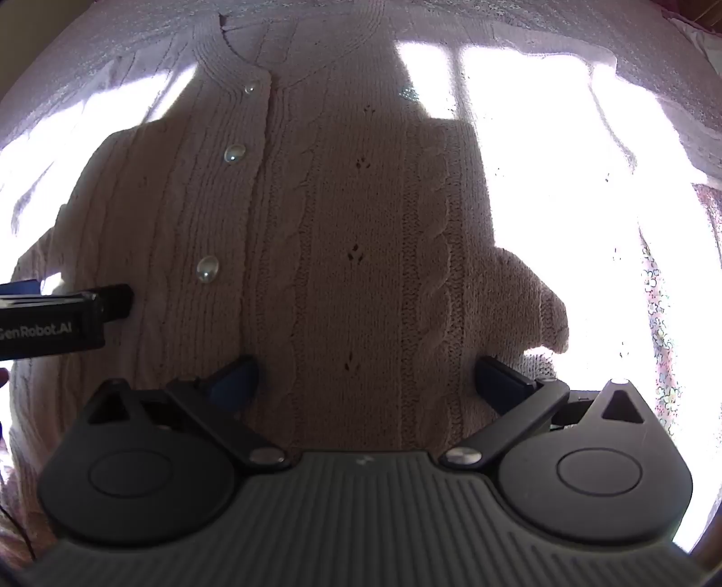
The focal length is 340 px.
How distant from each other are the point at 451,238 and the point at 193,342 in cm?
13.2

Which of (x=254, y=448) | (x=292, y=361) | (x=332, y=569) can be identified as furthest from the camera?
(x=292, y=361)

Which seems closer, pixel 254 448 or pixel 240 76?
pixel 254 448

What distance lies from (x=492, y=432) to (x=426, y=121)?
0.186 m

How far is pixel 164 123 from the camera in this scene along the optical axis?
0.704ft

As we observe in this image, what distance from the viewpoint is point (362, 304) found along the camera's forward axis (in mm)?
145

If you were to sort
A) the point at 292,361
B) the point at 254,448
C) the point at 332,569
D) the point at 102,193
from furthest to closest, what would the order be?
the point at 102,193 > the point at 292,361 > the point at 254,448 > the point at 332,569

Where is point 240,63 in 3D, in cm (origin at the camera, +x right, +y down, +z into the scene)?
(-10.6, -18.4, 22.3)

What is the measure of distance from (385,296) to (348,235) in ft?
0.110

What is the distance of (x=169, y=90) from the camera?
0.226 m

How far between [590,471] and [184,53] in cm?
39.6

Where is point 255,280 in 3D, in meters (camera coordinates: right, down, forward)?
(-0.052, -0.001, 0.150)

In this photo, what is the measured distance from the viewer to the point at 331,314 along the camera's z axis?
14.4 cm

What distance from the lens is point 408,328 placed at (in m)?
0.142

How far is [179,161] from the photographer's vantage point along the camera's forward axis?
0.661 ft

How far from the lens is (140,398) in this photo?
0.232 ft

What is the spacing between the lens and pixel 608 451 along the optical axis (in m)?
0.047

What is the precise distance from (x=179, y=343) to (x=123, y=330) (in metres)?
0.041

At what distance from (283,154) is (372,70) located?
0.097 m

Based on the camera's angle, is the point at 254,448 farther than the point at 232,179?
No

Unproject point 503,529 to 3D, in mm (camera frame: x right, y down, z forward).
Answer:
(20, 36, 36)

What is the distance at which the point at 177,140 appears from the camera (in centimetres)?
20.9
